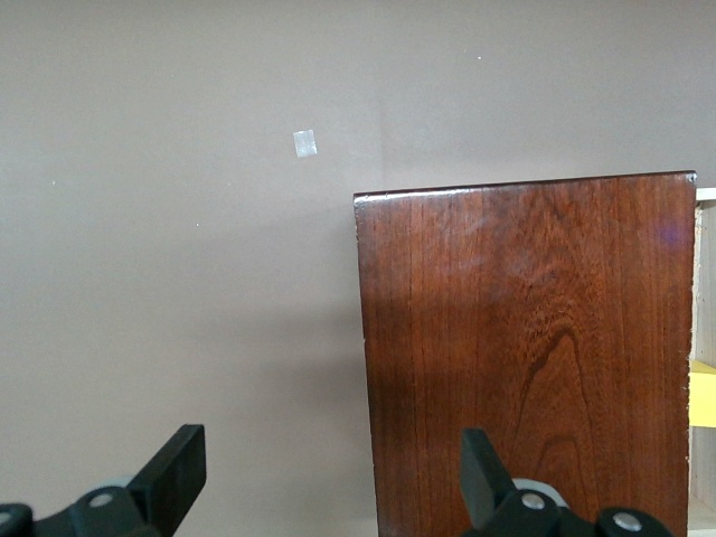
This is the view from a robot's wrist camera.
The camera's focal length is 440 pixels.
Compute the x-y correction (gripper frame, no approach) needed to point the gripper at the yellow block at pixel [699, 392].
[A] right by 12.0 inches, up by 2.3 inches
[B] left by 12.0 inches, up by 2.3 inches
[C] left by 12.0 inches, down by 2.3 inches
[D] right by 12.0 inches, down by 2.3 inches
D
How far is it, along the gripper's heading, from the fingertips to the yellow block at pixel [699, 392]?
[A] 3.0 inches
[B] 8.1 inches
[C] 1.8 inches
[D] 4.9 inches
B
